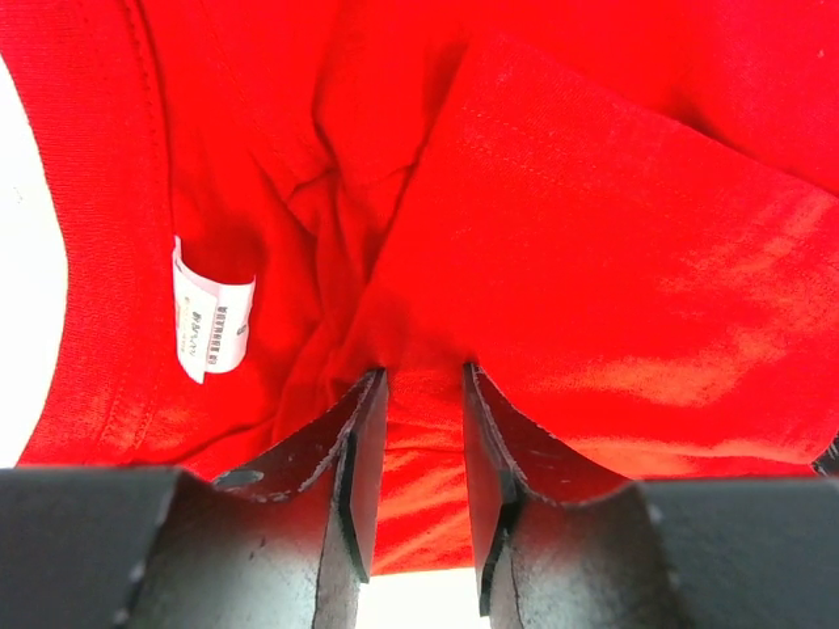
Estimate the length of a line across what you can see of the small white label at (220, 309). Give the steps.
Physical size ≈ 1.7 cm
Endpoints: (176, 309), (249, 309)
Apparent size = 249 − 176 = 73 px
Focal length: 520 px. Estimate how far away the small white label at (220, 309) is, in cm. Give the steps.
Depth = focal length × physical size / apparent size = 520 × 1.7 / 73 = 12.1 cm
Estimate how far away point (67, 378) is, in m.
0.131
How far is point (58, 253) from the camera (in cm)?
11.7
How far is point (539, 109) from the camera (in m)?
0.114
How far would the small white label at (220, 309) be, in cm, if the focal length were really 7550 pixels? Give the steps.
Depth = focal length × physical size / apparent size = 7550 × 1.7 / 73 = 175.8 cm
